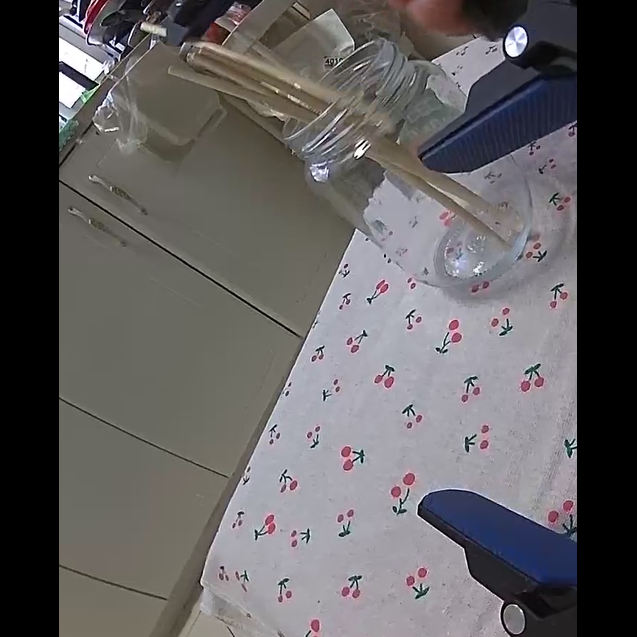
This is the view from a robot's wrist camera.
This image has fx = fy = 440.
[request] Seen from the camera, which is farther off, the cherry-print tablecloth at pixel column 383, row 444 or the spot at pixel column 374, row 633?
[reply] cherry-print tablecloth at pixel column 383, row 444
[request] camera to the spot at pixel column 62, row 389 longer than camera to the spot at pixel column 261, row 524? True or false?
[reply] true
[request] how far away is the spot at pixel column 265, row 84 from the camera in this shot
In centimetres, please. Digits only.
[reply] 17.5
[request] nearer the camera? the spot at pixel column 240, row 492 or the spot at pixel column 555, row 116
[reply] spot at pixel column 555, row 116
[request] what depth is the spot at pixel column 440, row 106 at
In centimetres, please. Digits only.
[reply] 16.5
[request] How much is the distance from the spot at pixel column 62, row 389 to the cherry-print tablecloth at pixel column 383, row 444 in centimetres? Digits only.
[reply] 77.9
